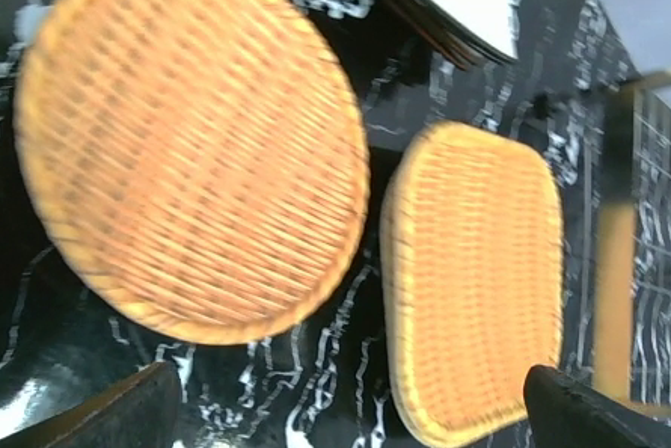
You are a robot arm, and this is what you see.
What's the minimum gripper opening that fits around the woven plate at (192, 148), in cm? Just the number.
18
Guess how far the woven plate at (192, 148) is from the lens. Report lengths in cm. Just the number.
27
